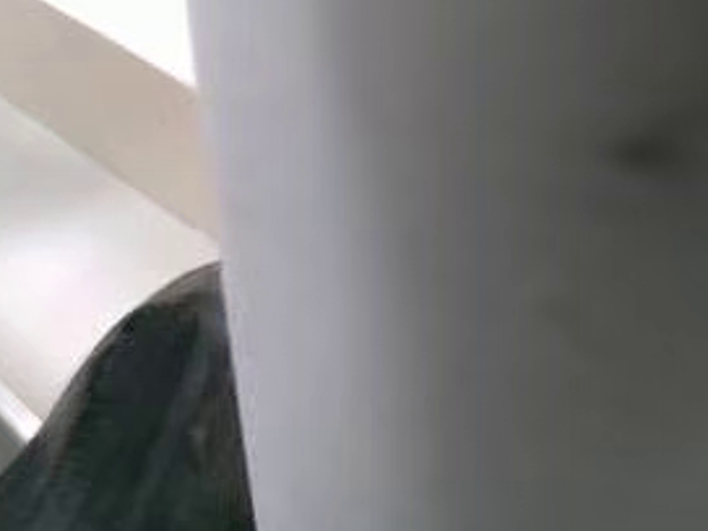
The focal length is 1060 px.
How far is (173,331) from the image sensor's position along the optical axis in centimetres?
7.2

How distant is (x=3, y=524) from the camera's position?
0.206 ft

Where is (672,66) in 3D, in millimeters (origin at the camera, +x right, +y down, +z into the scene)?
(14, -9, 45)

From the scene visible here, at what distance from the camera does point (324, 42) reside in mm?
50

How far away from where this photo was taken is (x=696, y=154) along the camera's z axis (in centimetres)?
4.7

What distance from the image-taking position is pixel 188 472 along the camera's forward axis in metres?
0.064

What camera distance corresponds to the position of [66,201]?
0.653 ft

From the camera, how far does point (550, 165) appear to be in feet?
0.159

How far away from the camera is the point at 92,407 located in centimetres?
6.8

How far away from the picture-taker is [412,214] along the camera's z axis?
0.052 metres

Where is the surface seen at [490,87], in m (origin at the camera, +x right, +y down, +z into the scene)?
(0.006, -0.008, 0.047)

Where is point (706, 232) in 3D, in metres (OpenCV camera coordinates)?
(0.017, -0.002, 0.050)
